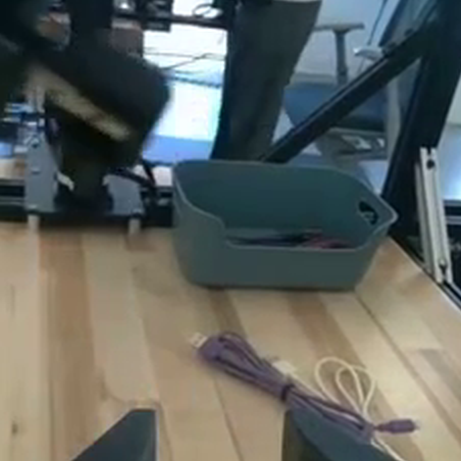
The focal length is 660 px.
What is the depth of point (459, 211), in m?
0.813
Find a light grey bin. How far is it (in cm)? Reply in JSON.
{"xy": [237, 198], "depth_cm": 70.9}
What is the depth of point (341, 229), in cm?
70.5
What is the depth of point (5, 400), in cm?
46.7
